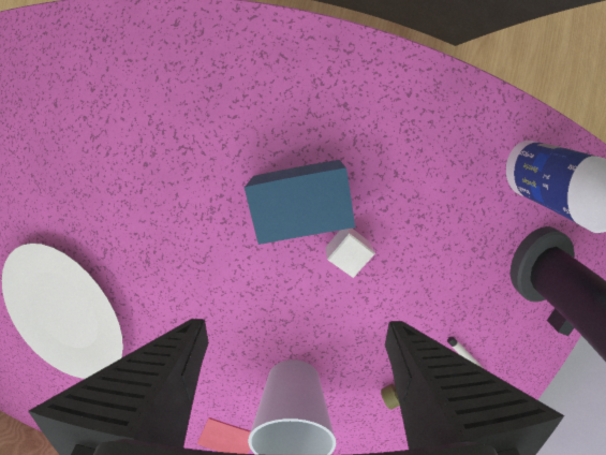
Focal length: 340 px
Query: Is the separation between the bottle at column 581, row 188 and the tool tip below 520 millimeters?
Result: Yes
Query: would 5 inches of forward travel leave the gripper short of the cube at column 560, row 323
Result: Yes
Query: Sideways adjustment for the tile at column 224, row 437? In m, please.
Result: left: 0.115
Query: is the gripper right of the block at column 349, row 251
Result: No
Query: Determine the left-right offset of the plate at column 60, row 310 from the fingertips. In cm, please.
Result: left: 31.1
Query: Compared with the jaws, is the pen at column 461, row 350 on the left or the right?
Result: right
